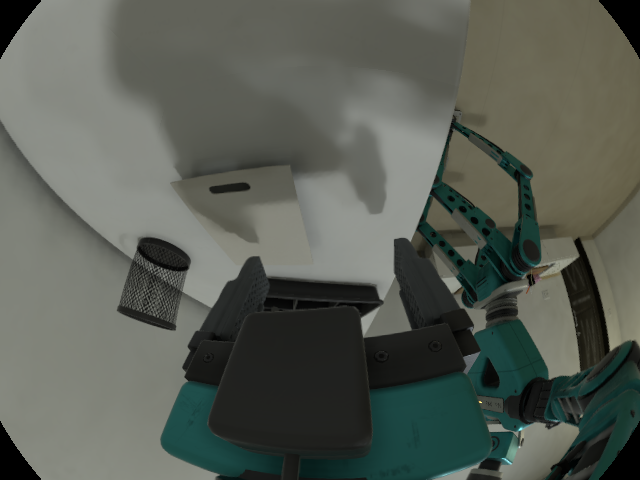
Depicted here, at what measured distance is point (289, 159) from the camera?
0.14 m

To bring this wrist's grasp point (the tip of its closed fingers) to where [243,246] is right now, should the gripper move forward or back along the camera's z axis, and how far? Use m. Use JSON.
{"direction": "forward", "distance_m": 0.035}

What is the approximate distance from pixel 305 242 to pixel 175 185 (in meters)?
0.11

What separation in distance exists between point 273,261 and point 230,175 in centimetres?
11.4

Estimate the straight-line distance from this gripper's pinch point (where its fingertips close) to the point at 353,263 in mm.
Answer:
111

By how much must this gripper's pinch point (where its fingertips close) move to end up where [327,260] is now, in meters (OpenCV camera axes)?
(0.003, 0.006, 0.098)

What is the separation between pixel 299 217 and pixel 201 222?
0.267ft

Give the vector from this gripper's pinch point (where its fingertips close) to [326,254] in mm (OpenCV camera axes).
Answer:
(2, -1, 86)

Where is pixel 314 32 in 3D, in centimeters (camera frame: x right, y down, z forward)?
(-0.2, -9.2, 6.8)

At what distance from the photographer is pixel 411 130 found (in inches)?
4.40

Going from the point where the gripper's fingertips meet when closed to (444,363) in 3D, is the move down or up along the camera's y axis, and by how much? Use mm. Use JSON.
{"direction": "down", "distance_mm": 19}

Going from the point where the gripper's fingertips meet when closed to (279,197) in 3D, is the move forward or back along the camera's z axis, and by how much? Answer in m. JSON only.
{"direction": "back", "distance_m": 0.019}

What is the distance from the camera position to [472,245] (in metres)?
1.54

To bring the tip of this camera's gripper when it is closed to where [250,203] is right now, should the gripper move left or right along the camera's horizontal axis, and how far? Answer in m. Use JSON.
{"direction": "left", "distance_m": 0.052}

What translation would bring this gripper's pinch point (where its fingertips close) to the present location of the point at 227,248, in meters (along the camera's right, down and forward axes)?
(-0.093, -0.009, 0.039)

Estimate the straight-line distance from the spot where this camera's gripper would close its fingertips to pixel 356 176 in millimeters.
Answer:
65

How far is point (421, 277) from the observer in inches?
4.08

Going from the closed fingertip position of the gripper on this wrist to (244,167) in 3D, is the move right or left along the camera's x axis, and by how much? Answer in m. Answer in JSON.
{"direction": "left", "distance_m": 0.057}

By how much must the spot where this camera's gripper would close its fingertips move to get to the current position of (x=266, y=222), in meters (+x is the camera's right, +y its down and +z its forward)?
(-0.045, -0.030, 0.004)

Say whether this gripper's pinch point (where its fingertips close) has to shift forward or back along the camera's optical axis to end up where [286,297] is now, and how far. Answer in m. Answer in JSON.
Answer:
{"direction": "forward", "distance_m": 0.129}
